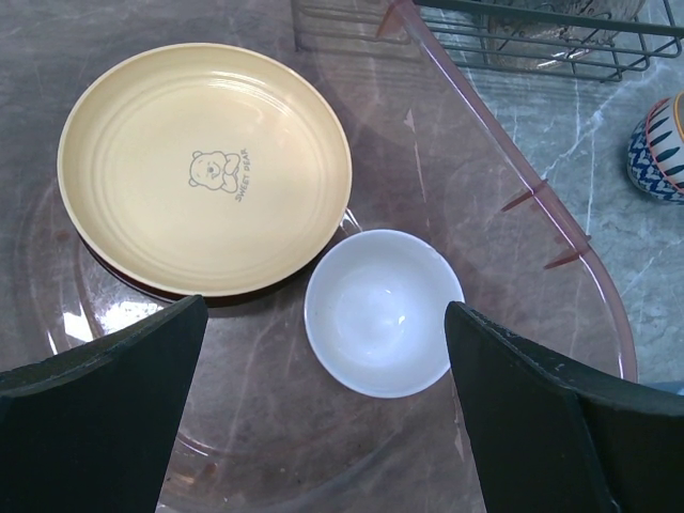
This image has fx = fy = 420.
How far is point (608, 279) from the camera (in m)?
0.23
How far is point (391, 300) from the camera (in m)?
0.33
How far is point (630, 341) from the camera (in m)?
0.22
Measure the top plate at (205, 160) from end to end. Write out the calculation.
Actual span ≈ 19.8 cm
Edge pixels: (58, 169), (351, 169)
Span in the image = 351 - 58 = 293 px
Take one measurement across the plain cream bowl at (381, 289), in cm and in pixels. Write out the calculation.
Actual span ≈ 11.6 cm
Edge pixels: (364, 393), (398, 231)
Span in the image = √((398 - 364)² + (393 - 231)²) = 166 px
